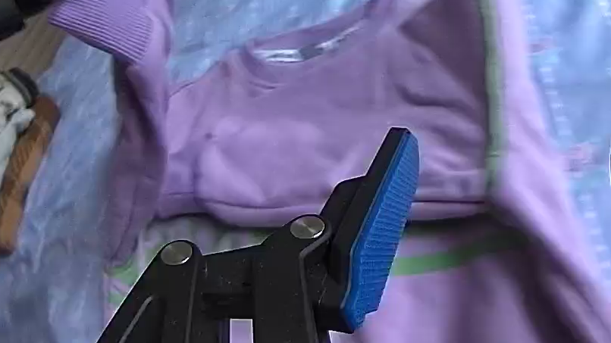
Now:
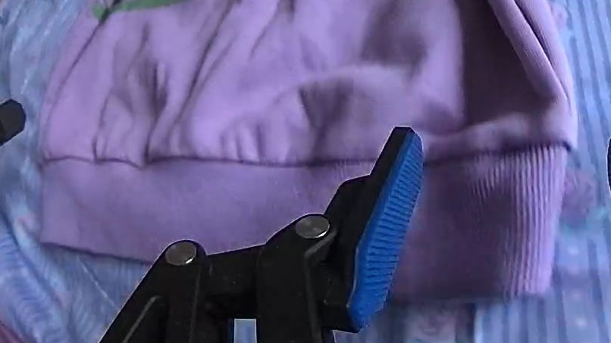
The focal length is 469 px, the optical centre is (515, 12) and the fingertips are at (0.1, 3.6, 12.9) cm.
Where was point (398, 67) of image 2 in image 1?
out of view
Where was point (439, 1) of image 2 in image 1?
[519, 333]
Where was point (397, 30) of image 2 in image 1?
out of view
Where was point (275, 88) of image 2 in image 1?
out of view
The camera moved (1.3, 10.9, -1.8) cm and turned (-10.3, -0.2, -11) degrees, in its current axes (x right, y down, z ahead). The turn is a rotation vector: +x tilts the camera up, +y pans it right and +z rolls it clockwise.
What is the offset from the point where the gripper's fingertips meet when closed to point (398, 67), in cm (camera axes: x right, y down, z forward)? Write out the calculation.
Same point in image 1: out of view, so can't triangulate
Depth by eye ~ 19.0 cm
Right of the camera ~ -4.9 cm
Down from the camera ~ 2.3 cm
From the fingertips = (right, down, depth) - fingertips = (-4.9, 2.3, 19.0) - (0.1, 3.6, 12.9) = (-5.0, -1.3, 6.1) cm
Between the fingers? no
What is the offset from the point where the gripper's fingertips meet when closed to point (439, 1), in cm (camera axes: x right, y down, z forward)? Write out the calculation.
Same point in image 1: (519, 333)
Lens distortion: too large to triangulate
Depth by eye ~ 21.0 cm
Right of the camera = (x - centre x) * depth / focal length = (439 - 515) * 21.0 / 469 = -3.4 cm
Down from the camera = (y - centre y) * depth / focal length = (1 - 12) * 21.0 / 469 = -0.5 cm
From the fingertips = (right, down, depth) - fingertips = (-3.4, -0.5, 21.0) - (0.1, 3.6, 12.9) = (-3.5, -4.1, 8.1) cm
Between the fingers? no
